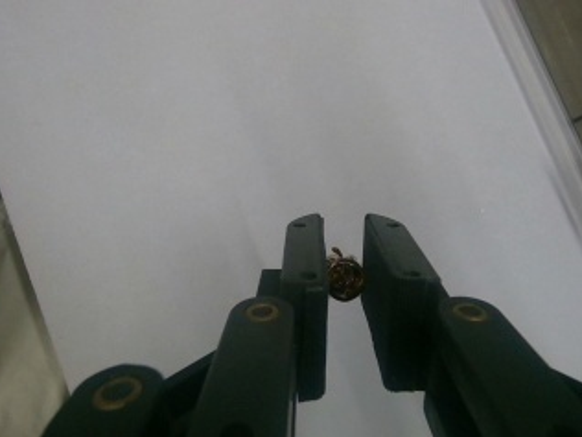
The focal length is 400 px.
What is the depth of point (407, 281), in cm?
7.3
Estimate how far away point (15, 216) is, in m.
0.143
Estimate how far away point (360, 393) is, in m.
0.150
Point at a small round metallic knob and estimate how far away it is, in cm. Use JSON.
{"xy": [345, 270], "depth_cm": 9.3}
